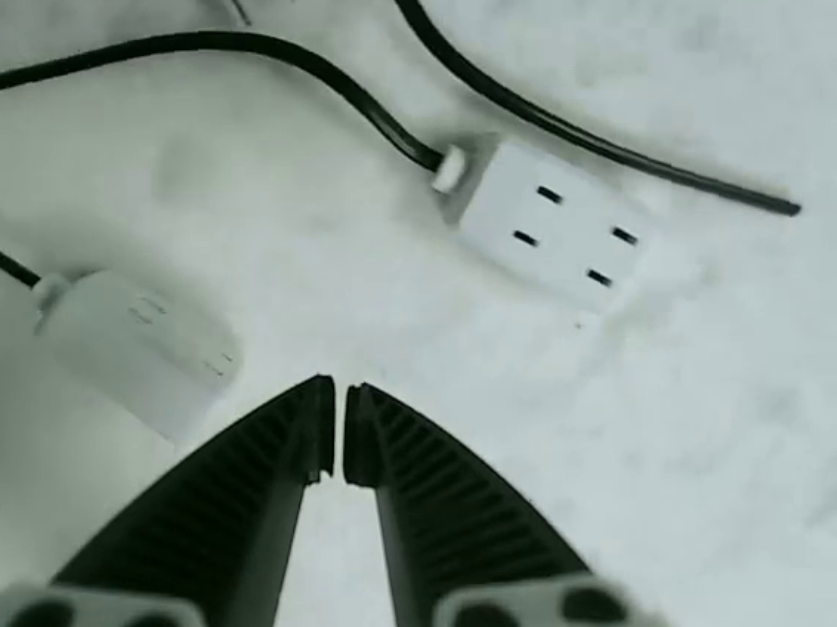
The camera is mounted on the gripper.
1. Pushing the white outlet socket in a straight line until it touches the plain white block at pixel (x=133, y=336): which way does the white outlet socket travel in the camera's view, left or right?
left
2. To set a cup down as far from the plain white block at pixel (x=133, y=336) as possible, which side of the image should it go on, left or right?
right
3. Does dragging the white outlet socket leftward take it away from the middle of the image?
no
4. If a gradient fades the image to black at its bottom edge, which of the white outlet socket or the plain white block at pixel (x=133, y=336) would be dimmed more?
the plain white block
